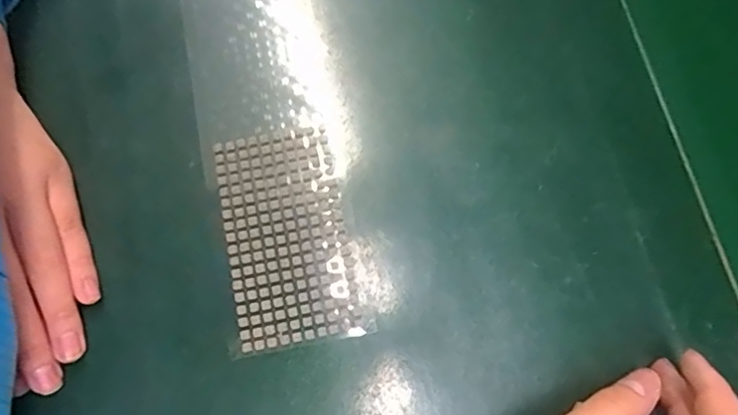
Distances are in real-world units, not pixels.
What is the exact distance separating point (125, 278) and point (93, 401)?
0.058 m

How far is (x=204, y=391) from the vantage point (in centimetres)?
27.1

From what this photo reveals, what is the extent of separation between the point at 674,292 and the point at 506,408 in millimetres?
99

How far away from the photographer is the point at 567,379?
273 millimetres

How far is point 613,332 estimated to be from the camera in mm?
279

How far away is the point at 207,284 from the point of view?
27.9 centimetres

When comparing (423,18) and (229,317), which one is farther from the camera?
(423,18)

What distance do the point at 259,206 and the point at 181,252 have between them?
0.140 feet

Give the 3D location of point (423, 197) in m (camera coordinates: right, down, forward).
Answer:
(0.027, -0.005, 0.292)

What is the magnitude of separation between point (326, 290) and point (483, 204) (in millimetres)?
88

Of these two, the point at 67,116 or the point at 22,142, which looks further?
the point at 67,116

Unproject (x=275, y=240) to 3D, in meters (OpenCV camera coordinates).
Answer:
(-0.046, 0.016, 0.288)

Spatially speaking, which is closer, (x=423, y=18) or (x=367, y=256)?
(x=367, y=256)

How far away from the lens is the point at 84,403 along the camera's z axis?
0.892 ft

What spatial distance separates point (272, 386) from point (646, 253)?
19.1cm

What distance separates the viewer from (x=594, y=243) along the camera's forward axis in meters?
0.288

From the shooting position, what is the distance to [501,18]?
0.315 m

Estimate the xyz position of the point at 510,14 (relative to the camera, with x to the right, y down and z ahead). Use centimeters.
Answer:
(7.6, -10.4, 31.5)

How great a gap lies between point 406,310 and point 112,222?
5.91 inches

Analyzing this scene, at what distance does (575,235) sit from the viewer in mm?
289

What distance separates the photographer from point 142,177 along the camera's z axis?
0.296 metres
